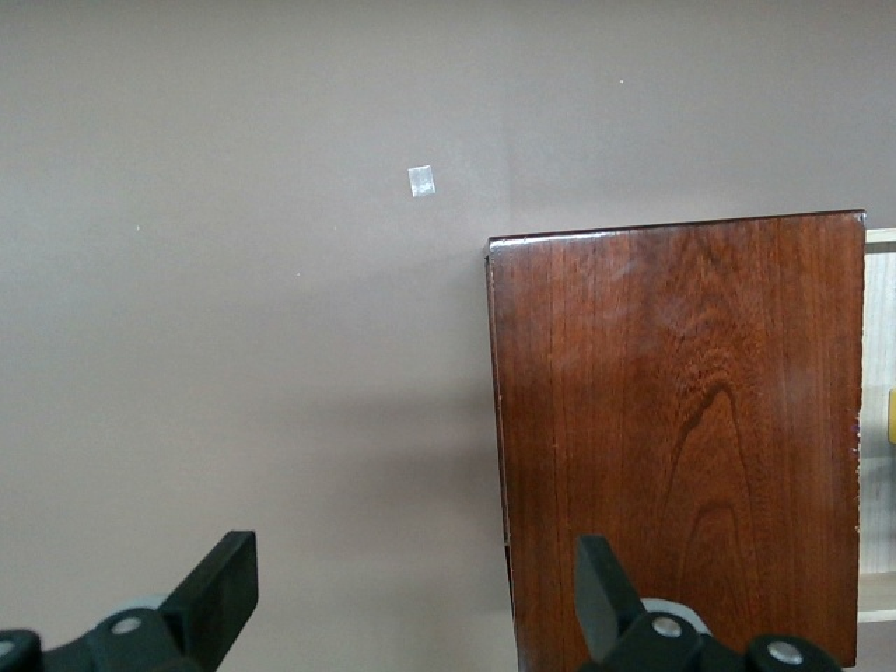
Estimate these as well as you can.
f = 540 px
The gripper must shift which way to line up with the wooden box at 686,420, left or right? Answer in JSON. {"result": "right"}
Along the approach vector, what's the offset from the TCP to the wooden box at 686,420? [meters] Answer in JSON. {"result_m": 0.220}
